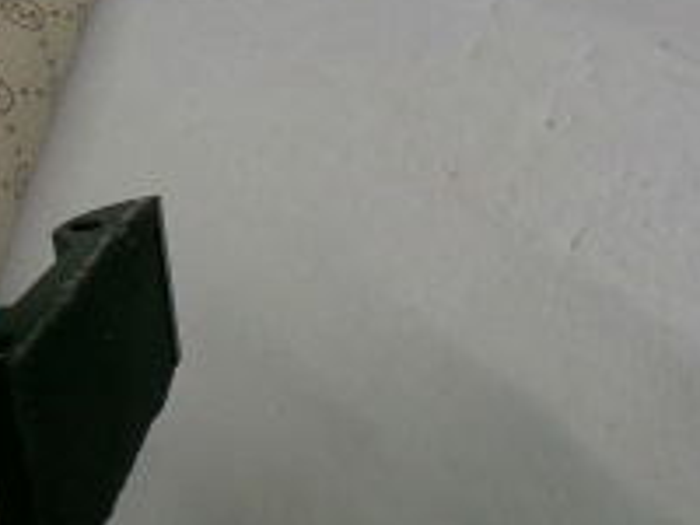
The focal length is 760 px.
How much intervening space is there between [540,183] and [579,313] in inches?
1.26

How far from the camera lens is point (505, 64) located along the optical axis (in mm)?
180

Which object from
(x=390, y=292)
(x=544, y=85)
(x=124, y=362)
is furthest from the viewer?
(x=544, y=85)

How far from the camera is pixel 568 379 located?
0.435 ft

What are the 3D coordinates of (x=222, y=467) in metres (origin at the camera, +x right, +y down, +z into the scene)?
(-0.020, 0.033, 0.123)

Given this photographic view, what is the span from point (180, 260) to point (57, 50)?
54mm

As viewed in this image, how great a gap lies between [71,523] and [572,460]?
0.080m

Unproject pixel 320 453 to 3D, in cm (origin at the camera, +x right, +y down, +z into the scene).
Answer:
(-0.5, 3.1, 12.4)

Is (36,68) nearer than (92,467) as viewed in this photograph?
No

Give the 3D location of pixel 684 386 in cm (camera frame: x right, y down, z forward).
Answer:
(5.9, 2.2, 13.2)

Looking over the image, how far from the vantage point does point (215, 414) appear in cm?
12.8

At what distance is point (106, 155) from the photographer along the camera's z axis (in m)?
0.162

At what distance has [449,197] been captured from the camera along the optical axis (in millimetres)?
156

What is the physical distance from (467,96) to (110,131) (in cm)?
7.9

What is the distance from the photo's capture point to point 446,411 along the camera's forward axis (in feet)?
0.423

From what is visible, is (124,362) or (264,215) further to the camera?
(264,215)

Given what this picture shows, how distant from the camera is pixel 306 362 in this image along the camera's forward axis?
13.4 centimetres

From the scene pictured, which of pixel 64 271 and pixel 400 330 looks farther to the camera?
pixel 400 330

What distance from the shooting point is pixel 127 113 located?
169mm

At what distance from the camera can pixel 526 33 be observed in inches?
7.35

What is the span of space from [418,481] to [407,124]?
0.080m

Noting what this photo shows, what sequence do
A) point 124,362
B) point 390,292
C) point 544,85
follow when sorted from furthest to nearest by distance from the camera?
point 544,85, point 390,292, point 124,362

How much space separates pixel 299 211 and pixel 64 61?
6.1cm
